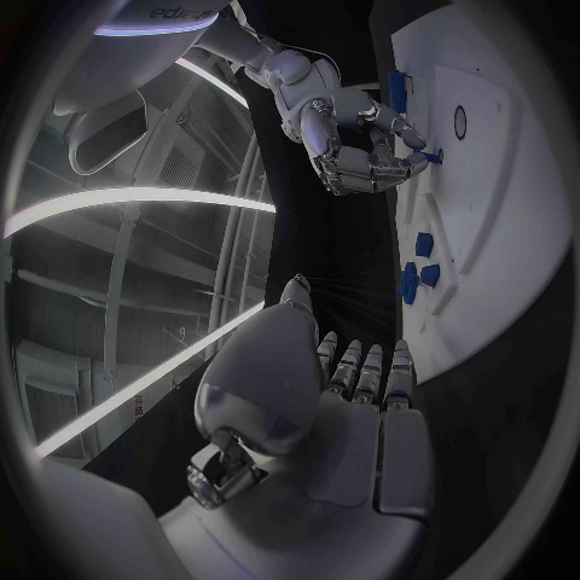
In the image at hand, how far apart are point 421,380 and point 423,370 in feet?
0.037

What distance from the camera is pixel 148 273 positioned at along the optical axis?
1.808m

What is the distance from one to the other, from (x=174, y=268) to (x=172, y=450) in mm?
2161

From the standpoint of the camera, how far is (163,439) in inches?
21.09

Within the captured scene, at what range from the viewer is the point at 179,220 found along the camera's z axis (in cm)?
214.9

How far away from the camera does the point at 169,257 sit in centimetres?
200.9

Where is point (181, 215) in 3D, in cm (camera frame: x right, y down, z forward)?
(-174.8, -95.1, 217.5)

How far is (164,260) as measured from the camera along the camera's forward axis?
6.406 feet

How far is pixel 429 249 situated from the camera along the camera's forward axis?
5.26 inches

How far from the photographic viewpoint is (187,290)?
7.849 feet

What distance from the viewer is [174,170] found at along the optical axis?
2048mm

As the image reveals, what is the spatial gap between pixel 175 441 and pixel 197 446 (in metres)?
0.118

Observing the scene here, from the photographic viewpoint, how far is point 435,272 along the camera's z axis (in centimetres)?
11.6

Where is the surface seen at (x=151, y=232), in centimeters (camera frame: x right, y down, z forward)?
(-200.9, -66.3, 179.7)

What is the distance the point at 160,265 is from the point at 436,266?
2699 millimetres

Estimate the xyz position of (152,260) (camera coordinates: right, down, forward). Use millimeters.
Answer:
(-1931, -333, 1793)

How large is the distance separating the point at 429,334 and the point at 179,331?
306.2 cm
